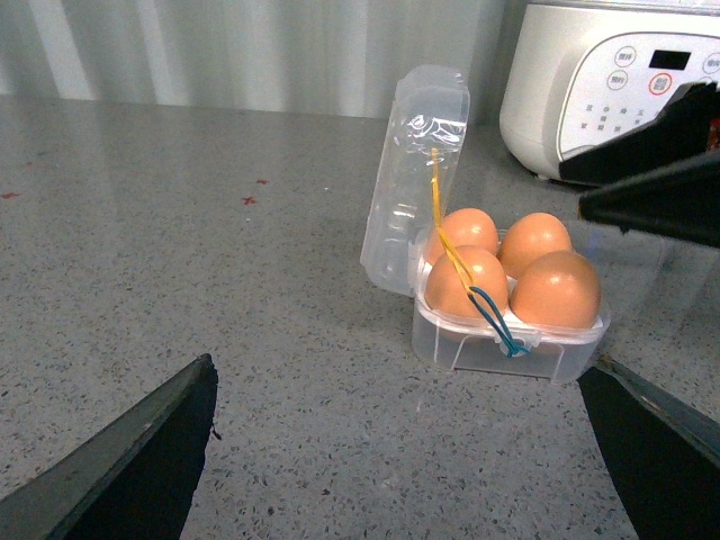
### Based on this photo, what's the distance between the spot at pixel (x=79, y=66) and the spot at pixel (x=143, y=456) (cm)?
79.5

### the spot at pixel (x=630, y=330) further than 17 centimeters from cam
Yes

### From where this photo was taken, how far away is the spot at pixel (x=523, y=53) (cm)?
47.0

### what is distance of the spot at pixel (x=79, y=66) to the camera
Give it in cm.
67.2

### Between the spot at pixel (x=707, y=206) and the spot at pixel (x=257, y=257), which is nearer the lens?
spot at pixel (x=707, y=206)

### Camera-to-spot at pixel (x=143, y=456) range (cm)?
7.1

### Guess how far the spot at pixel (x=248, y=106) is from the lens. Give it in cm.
69.4

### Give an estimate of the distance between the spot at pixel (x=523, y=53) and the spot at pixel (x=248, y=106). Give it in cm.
41.3

